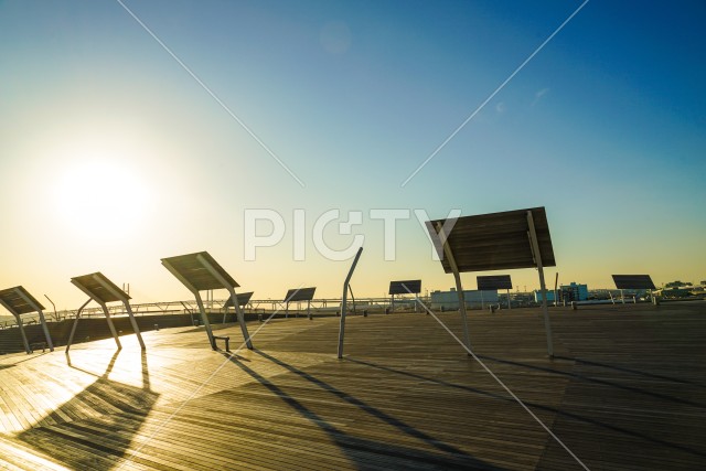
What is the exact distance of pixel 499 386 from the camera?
18.2 ft

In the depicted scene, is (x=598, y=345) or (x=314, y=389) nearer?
(x=314, y=389)

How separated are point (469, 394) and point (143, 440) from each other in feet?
13.4

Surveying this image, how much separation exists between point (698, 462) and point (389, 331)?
37.9ft

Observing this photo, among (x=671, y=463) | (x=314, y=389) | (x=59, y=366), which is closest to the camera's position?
(x=671, y=463)

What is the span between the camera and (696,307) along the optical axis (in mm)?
16250

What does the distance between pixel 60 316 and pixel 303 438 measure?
2518 inches

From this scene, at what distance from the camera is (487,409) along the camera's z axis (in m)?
4.55

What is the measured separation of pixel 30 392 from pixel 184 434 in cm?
564

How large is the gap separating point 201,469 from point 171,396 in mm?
3412

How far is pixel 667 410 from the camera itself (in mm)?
4176

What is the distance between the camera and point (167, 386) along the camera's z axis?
23.2 ft

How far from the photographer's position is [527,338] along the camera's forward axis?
412 inches

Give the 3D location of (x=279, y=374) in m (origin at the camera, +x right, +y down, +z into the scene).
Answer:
(-1.48, 2.80, 7.62)

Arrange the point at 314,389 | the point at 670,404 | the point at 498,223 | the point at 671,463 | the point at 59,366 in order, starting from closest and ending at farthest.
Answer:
the point at 671,463 → the point at 670,404 → the point at 314,389 → the point at 498,223 → the point at 59,366

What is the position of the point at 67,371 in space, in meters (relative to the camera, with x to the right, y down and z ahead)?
(-7.59, 3.61, 10.05)

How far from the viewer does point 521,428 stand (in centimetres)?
385

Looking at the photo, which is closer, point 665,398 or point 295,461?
point 295,461

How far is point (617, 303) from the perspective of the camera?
22.0 m

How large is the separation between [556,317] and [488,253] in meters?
9.76

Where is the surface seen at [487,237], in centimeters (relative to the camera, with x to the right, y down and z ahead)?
(282, 5, 795)

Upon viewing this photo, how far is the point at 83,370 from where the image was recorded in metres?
9.98

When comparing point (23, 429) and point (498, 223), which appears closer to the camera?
point (23, 429)
